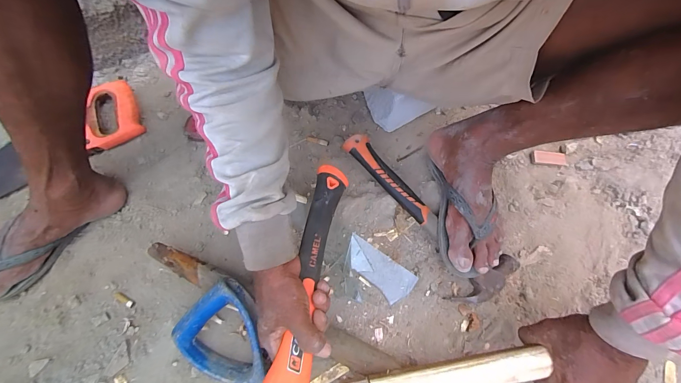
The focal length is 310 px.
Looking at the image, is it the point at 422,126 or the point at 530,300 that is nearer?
the point at 530,300

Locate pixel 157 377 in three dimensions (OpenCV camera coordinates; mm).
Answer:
(-260, 264, 430)

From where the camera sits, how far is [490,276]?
47.2 centimetres

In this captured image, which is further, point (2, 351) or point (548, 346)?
point (2, 351)

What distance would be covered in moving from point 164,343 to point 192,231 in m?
0.172

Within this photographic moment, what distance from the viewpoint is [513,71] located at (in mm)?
342

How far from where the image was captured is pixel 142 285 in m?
0.482

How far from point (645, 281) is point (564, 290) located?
23.7 cm

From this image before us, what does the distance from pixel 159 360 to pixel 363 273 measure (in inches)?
12.67

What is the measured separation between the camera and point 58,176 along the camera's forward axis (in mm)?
421

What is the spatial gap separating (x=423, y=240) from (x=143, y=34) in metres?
0.671

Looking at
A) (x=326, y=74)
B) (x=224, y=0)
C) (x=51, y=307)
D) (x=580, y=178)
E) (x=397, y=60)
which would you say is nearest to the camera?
(x=224, y=0)

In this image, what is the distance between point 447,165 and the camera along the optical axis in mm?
481

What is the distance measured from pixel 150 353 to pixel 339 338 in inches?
10.95

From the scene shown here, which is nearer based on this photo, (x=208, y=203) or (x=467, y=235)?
(x=467, y=235)

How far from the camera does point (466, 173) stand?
44.8 cm

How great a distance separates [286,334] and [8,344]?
17.39 inches

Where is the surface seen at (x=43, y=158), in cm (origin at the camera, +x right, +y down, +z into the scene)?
(-38.8, -4.3, 39.7)

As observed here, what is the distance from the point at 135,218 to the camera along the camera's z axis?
1.722 ft

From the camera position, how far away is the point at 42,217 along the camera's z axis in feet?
1.428

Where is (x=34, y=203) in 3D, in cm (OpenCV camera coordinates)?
(-43.3, 1.7, 42.9)

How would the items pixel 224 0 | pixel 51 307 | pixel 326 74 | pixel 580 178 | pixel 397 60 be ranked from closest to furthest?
pixel 224 0 < pixel 397 60 < pixel 326 74 < pixel 51 307 < pixel 580 178

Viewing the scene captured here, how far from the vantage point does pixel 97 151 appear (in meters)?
0.569
